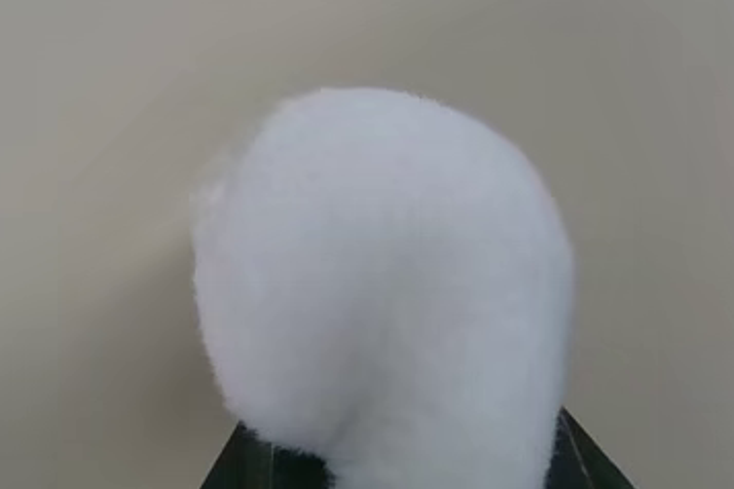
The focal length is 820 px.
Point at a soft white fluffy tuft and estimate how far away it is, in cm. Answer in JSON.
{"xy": [383, 280], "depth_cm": 6.3}
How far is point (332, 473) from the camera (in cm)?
6.6
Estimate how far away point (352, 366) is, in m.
0.065
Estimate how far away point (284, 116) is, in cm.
7.7
